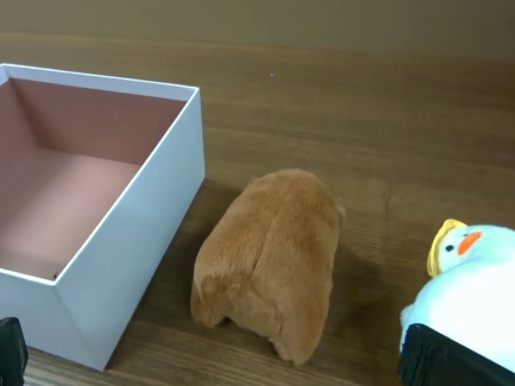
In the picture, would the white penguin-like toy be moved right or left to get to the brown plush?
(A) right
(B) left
B
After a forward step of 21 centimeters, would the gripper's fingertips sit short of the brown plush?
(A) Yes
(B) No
B
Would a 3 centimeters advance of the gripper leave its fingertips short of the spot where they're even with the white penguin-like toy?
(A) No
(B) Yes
B
